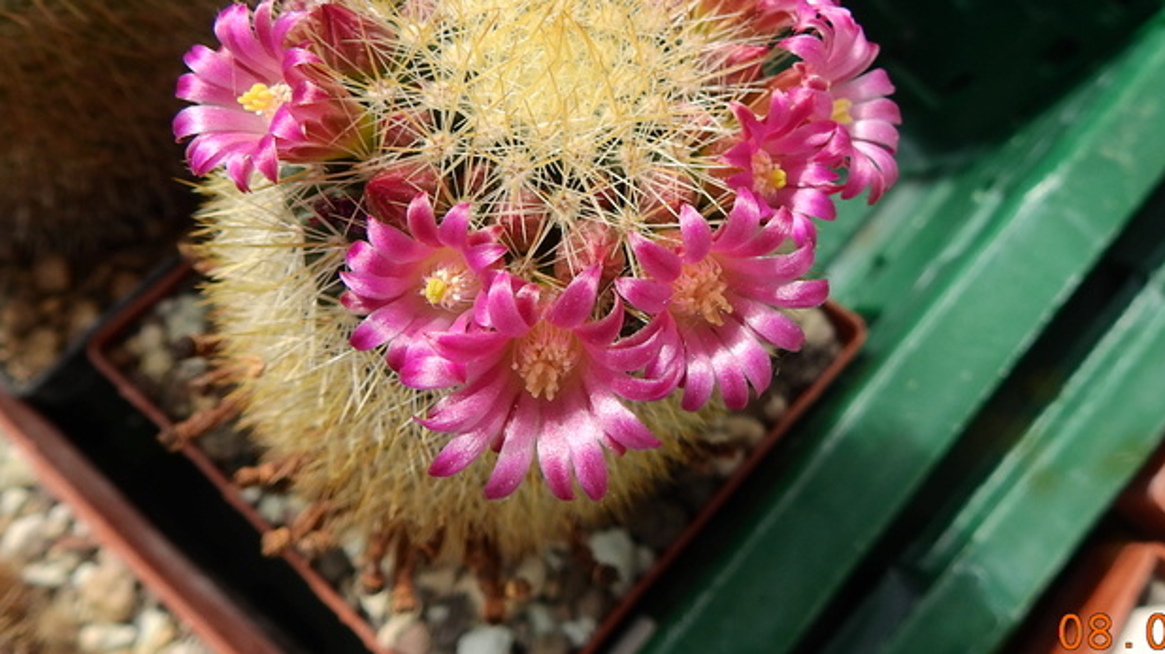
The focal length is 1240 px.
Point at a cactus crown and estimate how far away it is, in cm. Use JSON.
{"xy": [543, 142], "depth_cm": 11.1}
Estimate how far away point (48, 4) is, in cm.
15.0
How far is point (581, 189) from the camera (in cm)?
11.2
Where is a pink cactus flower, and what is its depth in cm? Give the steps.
Pixel: (538, 391)
Edge pixels: (541, 291), (549, 489)
Size in the image = √((549 − 541)² + (489 − 291)²) = 198 px
Actual size ≈ 1.7 cm
Distance = focal length × actual size / size in the image = 1240 × 1.7 / 198 = 10.6 cm
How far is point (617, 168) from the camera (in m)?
0.113
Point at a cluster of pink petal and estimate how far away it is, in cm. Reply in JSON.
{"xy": [662, 277], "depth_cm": 10.2}
